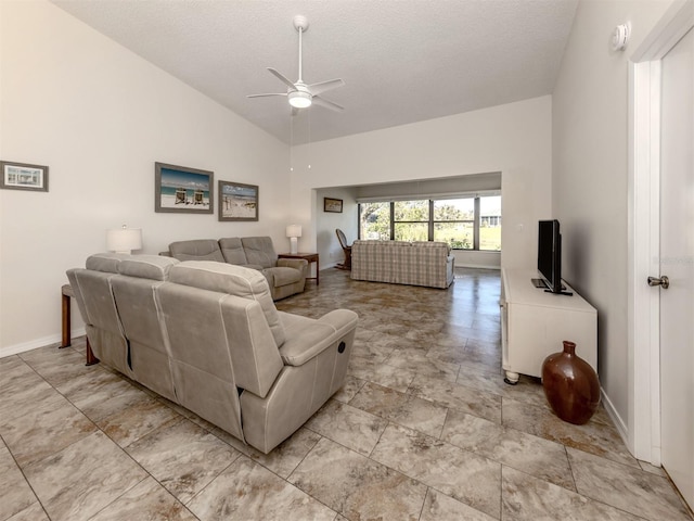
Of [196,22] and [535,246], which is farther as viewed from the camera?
[535,246]

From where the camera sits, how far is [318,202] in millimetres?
7582

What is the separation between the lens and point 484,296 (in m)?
4.62

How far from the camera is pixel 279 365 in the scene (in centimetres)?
131

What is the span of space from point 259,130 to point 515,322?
5.41 meters

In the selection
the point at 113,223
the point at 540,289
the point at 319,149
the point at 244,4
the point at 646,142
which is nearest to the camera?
the point at 646,142

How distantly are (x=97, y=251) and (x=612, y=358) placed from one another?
483cm

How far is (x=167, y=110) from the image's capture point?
13.1ft

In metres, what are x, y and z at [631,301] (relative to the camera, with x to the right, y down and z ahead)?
(1.40, 0.20, 1.39)

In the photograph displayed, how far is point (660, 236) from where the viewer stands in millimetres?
1324

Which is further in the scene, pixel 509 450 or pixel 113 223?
pixel 113 223

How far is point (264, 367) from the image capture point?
48.5 inches

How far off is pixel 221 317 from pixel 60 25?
3.96 m

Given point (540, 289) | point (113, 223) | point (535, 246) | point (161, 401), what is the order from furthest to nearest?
1. point (535, 246)
2. point (113, 223)
3. point (540, 289)
4. point (161, 401)

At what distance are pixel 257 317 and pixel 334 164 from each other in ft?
17.4

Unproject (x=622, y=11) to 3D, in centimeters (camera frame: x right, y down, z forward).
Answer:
(154, -139, 158)

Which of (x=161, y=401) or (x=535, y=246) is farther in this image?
(x=535, y=246)

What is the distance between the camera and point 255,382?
4.07 ft

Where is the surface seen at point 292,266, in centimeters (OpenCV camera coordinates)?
(-100, 11, 516)

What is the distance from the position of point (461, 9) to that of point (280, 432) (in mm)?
3811

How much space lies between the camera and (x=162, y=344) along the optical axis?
160 centimetres

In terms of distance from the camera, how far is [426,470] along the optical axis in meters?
1.31

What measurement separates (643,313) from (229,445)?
7.08ft
